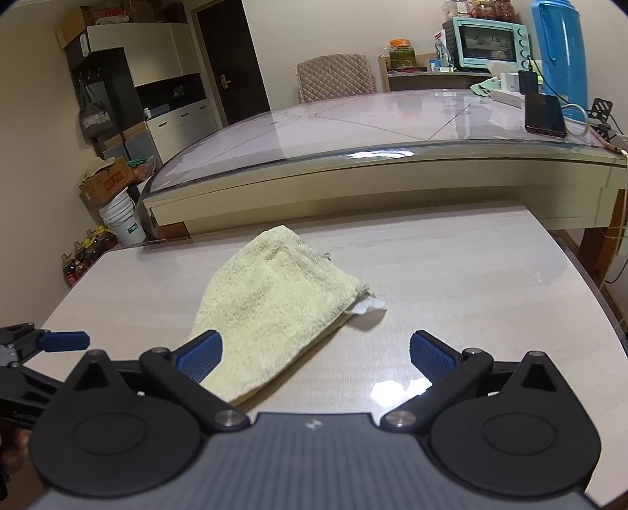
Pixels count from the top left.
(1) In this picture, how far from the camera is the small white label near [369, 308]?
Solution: Maybe 24.0cm.
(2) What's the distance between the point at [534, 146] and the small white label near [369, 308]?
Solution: Around 32.9cm, point to point.
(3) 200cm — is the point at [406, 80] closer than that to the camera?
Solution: Yes
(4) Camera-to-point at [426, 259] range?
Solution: Its depth is about 29.2cm.
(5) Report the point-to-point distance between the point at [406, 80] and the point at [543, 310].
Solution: It's about 142.1cm.
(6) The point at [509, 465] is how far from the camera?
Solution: 3.6cm or so.
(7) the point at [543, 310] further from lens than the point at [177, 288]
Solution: No
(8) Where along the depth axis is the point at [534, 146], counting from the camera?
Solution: The depth is 29.4cm.
